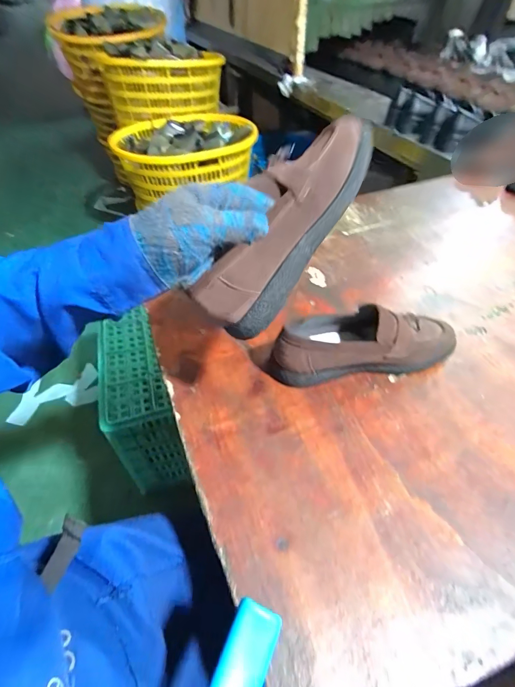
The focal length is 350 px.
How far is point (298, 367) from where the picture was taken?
1.428 ft

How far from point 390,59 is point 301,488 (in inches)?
78.32

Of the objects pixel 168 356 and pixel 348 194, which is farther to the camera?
pixel 168 356

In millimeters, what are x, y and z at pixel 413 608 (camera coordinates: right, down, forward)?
(138, 233, 304)

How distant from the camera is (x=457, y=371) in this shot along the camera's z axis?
0.472 meters

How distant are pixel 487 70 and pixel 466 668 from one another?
2.105 m

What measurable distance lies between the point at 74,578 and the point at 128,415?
0.438 metres

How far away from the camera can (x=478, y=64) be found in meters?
1.588

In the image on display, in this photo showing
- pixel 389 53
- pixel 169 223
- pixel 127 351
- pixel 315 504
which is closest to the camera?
pixel 169 223

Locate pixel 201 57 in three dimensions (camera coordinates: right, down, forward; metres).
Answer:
(-0.246, -1.252, 1.510)

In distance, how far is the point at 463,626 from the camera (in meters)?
0.295

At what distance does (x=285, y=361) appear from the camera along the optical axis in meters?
0.437

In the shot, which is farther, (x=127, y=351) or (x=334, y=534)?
(x=127, y=351)

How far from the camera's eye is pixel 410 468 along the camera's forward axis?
385 millimetres

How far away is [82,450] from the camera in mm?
1130

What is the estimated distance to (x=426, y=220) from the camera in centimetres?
74.3

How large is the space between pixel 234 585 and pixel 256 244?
311 mm

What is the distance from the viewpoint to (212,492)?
0.366 m

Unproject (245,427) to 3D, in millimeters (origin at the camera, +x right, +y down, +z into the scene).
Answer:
(-14, 101, 415)

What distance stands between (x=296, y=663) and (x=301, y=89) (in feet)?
5.638

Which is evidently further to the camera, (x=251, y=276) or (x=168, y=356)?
(x=168, y=356)

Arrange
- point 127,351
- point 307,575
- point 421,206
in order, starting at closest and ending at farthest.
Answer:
point 307,575 → point 421,206 → point 127,351

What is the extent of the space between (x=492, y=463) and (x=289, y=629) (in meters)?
0.273
